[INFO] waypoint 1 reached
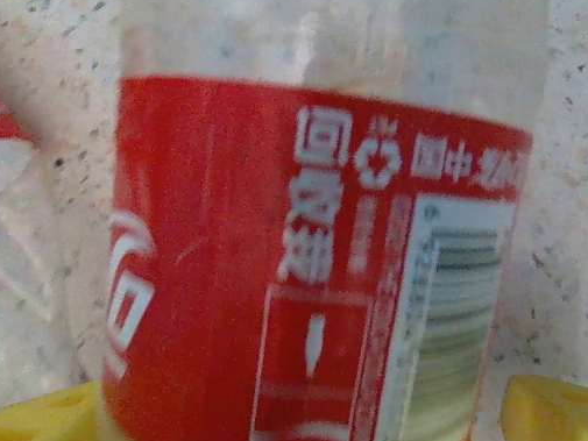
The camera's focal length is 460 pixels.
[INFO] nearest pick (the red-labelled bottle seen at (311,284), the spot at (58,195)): the red-labelled bottle seen at (311,284)
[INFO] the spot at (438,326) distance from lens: 0.050 m
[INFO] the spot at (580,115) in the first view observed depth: 0.092 m
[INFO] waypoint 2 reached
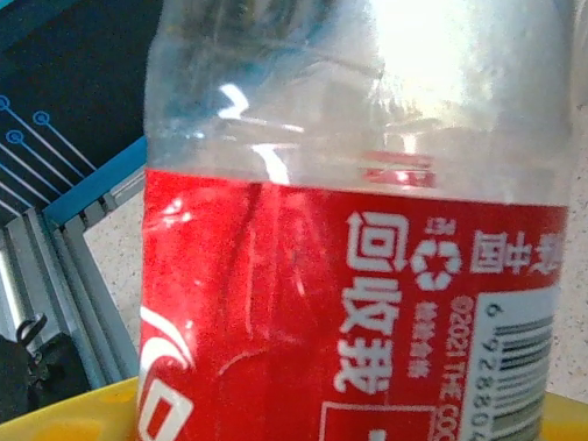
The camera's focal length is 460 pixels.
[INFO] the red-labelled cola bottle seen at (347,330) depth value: 0.046 m
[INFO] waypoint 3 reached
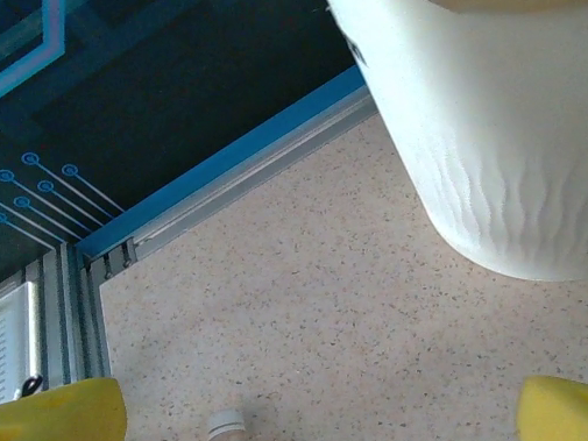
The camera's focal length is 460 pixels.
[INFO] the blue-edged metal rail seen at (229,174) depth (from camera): 0.605 m
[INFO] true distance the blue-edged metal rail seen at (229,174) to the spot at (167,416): 0.302 m
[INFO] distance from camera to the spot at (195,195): 0.613 m
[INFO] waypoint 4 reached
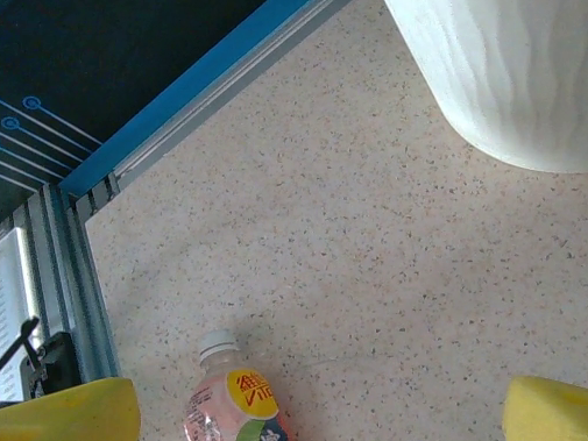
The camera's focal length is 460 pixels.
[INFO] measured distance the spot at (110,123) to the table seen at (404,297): 0.440 m
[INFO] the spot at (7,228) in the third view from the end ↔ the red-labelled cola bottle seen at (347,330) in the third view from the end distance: 0.667 m
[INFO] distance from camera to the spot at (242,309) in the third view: 0.467 m
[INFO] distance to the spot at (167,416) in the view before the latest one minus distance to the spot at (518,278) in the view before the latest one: 0.073 m
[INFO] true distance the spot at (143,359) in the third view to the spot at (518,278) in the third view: 0.378 m
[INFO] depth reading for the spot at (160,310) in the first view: 0.053 m
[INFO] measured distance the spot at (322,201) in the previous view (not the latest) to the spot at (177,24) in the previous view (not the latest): 0.241 m
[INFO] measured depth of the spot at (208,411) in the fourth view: 0.310 m
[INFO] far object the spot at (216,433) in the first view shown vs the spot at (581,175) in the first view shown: the spot at (581,175) in the first view shown
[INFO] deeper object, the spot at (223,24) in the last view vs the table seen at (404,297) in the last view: the spot at (223,24) in the last view
